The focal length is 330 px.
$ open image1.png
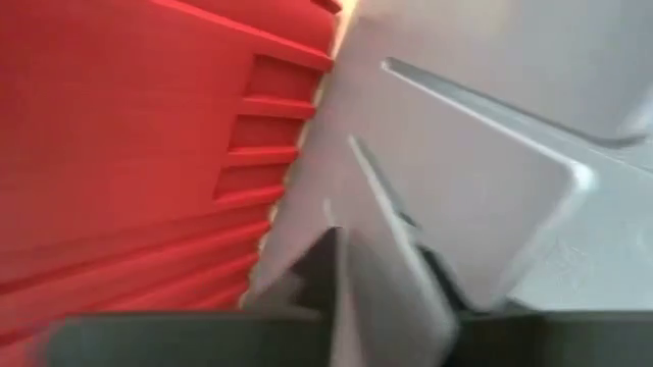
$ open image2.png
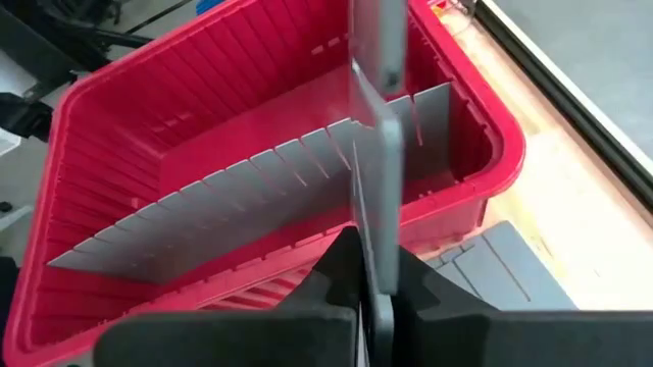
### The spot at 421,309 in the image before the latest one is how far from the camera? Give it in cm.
7.1 cm

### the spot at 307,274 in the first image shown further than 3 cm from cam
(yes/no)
yes

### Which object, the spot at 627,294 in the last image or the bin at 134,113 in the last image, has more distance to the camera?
the bin at 134,113 in the last image

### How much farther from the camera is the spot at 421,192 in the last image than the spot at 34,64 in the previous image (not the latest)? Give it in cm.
39.5 cm

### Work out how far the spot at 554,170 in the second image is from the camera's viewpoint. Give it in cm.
44.9 cm

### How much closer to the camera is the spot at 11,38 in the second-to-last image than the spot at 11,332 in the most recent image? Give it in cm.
27.5 cm

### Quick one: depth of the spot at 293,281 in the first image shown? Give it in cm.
6.9 cm

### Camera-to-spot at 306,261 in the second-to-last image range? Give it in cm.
7.9 cm

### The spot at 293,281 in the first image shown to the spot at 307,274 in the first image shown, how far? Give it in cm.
0.4 cm

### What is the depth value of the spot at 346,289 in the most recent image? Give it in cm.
6.5 cm

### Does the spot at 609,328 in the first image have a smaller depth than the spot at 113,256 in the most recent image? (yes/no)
yes

